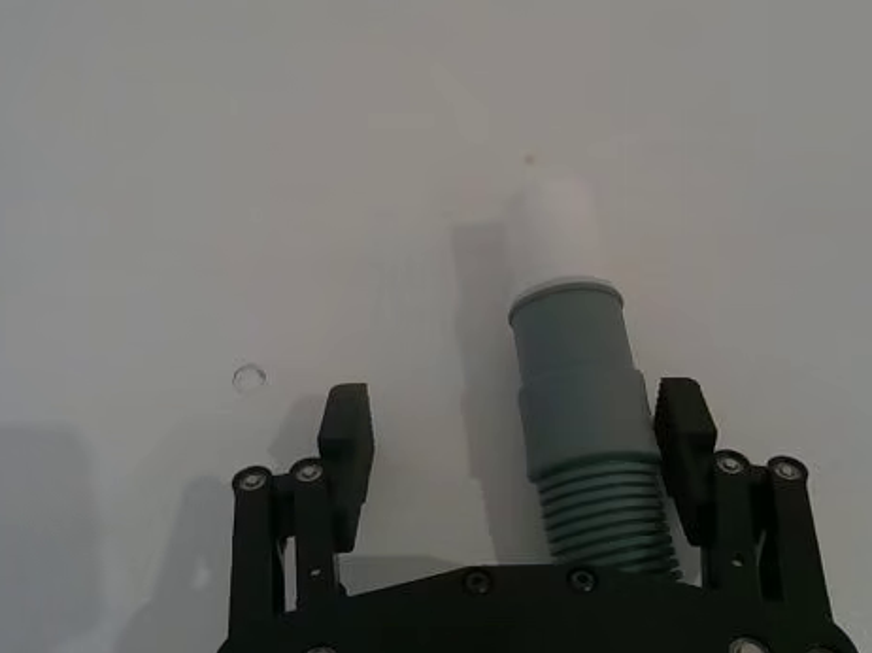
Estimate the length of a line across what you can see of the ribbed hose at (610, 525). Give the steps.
Real size ≈ 2.4 cm
Opposite edges: (547, 539), (664, 515)
Size in pixels = sqrt((664 - 547)^2 + (539 - 515)^2) = 119 px
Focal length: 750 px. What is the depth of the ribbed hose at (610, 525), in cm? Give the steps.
Depth = focal length * real size / size in pixels = 750 * 2.4 / 119 = 15.1 cm
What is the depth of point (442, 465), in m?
0.17
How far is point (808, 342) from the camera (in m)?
0.18
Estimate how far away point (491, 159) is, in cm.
20.6
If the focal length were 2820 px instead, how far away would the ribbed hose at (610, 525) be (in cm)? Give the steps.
Depth = focal length * real size / size in pixels = 2820 * 2.4 / 119 = 56.9 cm
